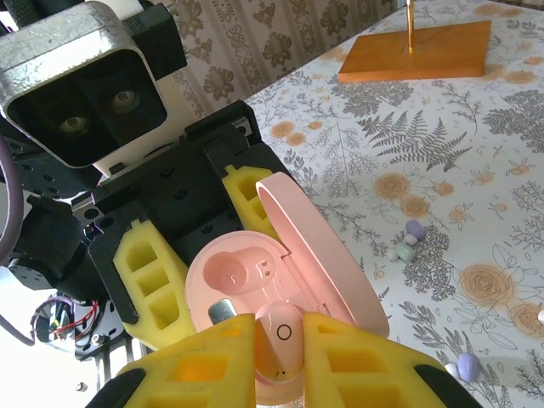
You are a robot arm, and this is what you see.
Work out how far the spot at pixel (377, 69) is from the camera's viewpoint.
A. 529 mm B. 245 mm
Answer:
A
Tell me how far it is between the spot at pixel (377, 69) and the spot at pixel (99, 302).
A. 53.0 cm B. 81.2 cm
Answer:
A
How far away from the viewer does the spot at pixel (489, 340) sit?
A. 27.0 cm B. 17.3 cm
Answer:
A
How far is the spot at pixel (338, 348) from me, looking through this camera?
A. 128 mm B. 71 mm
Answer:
B
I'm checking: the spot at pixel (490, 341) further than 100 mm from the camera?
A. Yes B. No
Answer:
A
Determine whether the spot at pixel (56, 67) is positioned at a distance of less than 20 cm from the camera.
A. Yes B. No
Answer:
A
